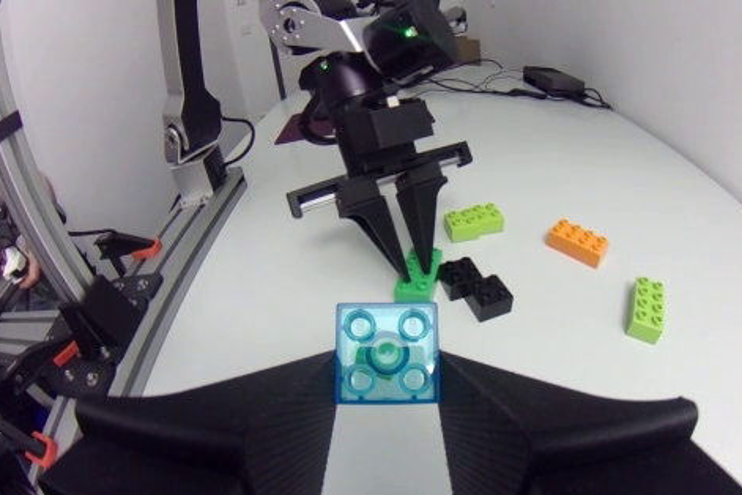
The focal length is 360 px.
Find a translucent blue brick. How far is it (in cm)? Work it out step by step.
Pixel: (385, 346)
Edge pixels: (387, 303), (387, 404)
Span in pixels = 404 - 303 = 101 px
Physical span ≈ 3.1 cm
Distance from the camera = focal length × physical span / span in pixels = 360 × 3.1 / 101 = 11.0 cm
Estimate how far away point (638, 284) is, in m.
0.279
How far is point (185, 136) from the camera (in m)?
0.393
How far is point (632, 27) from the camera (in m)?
0.602
